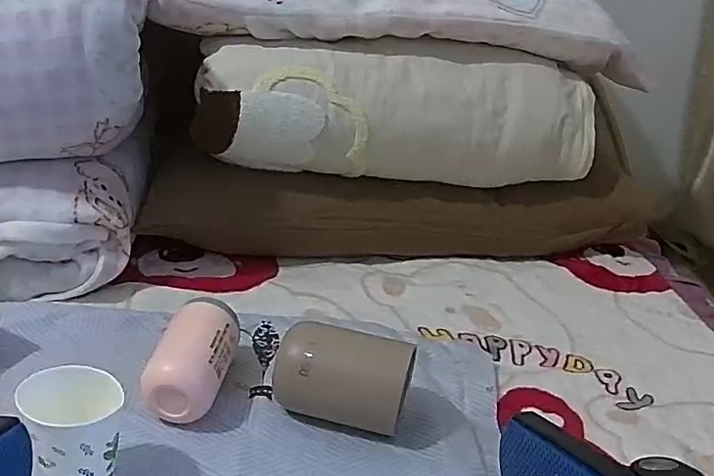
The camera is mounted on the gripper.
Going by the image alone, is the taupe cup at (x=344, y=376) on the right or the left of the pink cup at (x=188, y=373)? Right.
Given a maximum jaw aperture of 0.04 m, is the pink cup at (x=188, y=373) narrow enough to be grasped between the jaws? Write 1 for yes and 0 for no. 0
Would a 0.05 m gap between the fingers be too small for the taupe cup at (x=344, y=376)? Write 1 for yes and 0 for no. 1
